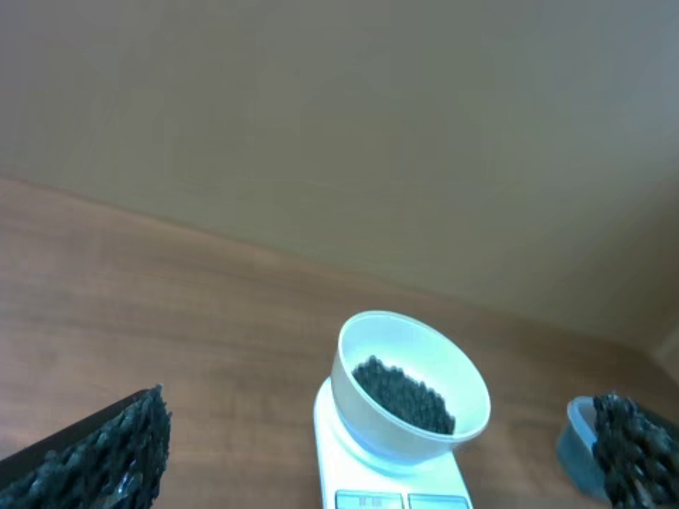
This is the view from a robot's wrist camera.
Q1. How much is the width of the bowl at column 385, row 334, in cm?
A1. approximately 16.4 cm

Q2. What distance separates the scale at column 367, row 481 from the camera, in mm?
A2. approximately 412 mm

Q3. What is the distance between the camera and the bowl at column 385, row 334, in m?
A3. approximately 0.516 m

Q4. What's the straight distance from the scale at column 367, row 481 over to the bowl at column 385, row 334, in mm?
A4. approximately 156 mm

